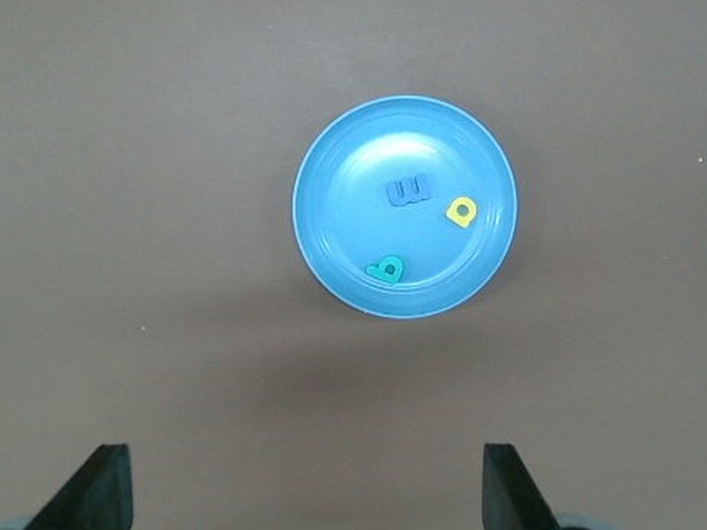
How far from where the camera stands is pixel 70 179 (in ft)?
1.77

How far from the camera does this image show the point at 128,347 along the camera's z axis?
56.7 centimetres

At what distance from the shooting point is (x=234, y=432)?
1.912ft

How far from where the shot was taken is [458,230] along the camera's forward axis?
1.791ft

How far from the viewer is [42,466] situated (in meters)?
0.59

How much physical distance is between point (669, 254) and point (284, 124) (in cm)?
37.9

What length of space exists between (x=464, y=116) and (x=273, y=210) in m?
0.19

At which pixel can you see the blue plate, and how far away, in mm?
(358, 164), 536 mm

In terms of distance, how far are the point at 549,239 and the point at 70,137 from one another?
45.0 centimetres

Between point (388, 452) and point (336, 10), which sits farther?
point (388, 452)

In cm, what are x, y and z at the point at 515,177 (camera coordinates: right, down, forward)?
(14.8, -8.0, 54.7)

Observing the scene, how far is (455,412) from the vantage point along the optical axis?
58.2cm

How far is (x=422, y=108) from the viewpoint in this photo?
1.696 feet

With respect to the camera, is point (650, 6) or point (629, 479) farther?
point (629, 479)

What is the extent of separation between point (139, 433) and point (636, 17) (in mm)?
604

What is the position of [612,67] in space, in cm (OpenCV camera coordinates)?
(23.4, -17.9, 53.1)

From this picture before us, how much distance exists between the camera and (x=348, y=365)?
0.57m
